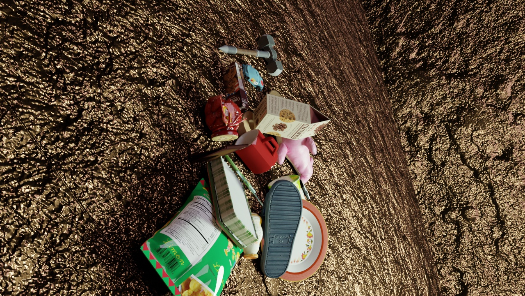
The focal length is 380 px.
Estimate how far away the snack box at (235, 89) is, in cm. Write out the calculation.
Edge pixels: (234, 62), (243, 110)
Real size across the line of sight ≈ 14.2 cm
Apparent size = sqrt((243 - 234)^2 + (110 - 62)^2) = 49 px
Distance from the camera = focal length * real size / apparent size = 380 * 14.2 / 49 = 110.1 cm
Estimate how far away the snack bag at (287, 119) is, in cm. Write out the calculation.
Edge pixels: (254, 109), (322, 127)
Real size across the line of sight ≈ 20.8 cm
Apparent size = sqrt((322 - 254)^2 + (127 - 109)^2) = 70 px
Distance from the camera = focal length * real size / apparent size = 380 * 20.8 / 70 = 112.9 cm
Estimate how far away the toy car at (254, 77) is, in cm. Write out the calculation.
Edge pixels: (242, 67), (263, 86)
Real size across the line of sight ≈ 9.3 cm
Apparent size = sqrt((263 - 242)^2 + (86 - 67)^2) = 28 px
Distance from the camera = focal length * real size / apparent size = 380 * 9.3 / 28 = 126.2 cm
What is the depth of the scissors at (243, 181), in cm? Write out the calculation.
Edge pixels: (225, 155), (262, 204)
Real size across the line of sight ≈ 15.9 cm
Apparent size = sqrt((262 - 225)^2 + (204 - 155)^2) = 61 px
Distance from the camera = focal length * real size / apparent size = 380 * 15.9 / 61 = 99.0 cm
